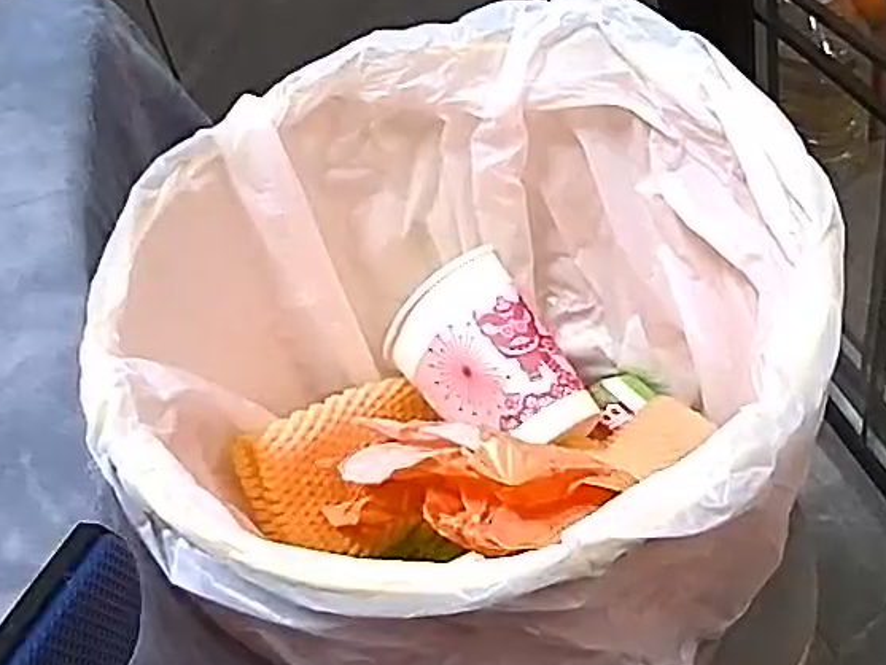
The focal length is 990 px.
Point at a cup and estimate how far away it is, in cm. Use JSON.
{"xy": [468, 341], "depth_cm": 40.4}
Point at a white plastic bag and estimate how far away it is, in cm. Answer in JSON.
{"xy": [654, 204], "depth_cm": 39.4}
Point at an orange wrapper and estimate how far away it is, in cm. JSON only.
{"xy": [485, 492], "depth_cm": 29.8}
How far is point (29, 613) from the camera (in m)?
0.09
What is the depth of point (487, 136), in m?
0.40
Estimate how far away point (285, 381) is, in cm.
41.0
